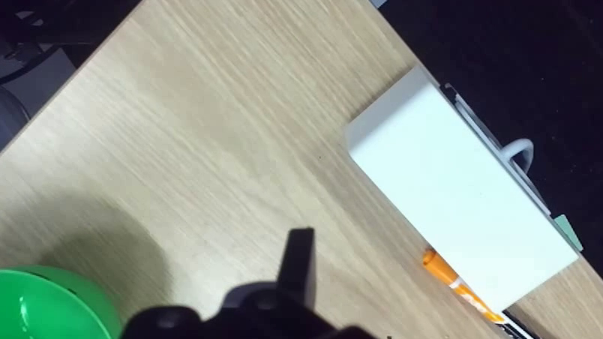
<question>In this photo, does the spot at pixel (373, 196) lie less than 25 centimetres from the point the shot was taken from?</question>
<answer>No.</answer>
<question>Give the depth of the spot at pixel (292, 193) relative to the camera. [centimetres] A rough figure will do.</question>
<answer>About 45 centimetres.</answer>
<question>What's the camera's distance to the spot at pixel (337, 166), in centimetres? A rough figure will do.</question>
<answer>About 44 centimetres.</answer>
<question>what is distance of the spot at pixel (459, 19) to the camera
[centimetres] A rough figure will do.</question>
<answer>About 109 centimetres.</answer>
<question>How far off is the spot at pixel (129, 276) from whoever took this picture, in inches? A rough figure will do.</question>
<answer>About 20 inches.</answer>
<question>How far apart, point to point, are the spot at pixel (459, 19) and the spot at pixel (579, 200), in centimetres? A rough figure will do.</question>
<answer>About 48 centimetres.</answer>
